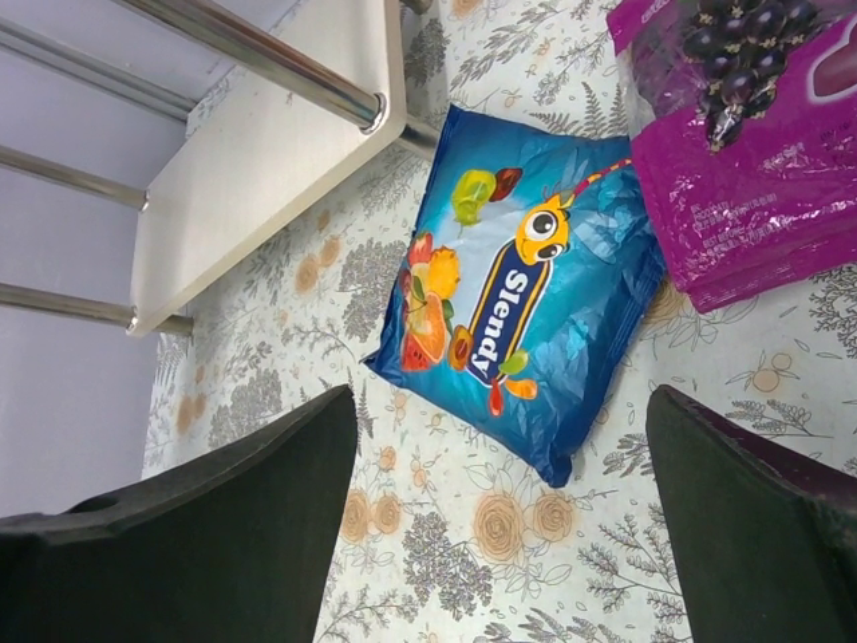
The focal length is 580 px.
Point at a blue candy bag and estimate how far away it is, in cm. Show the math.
Pixel: (532, 273)
Edges: (478, 428), (575, 137)
Apparent span = √((575 - 478)² + (428 - 137)²) = 307 px
Actual span ≈ 18.1 cm
Depth = focal length × actual span / apparent span = 580 × 18.1 / 307 = 34.2 cm
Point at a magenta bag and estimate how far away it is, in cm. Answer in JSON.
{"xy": [834, 126], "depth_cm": 20.1}
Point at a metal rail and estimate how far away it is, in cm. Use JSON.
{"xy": [315, 90], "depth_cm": 37.6}
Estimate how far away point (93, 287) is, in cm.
77.2
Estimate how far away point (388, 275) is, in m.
0.468
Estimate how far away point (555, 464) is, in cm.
30.2
